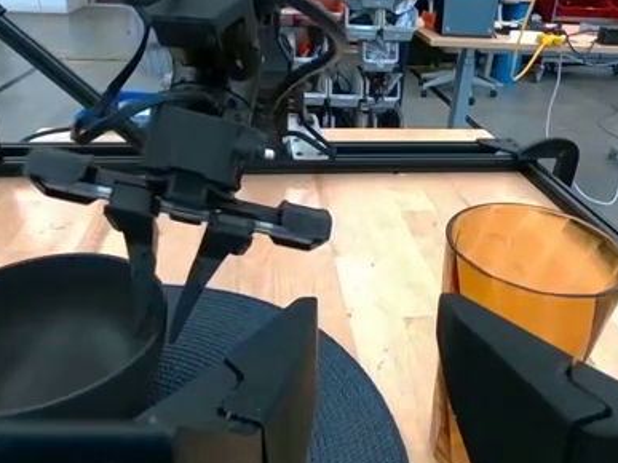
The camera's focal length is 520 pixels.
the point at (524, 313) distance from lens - 22.7 cm
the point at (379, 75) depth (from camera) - 228.4 cm
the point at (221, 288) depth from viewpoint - 47.5 cm
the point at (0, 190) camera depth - 63.2 cm
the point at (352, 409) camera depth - 35.2 cm
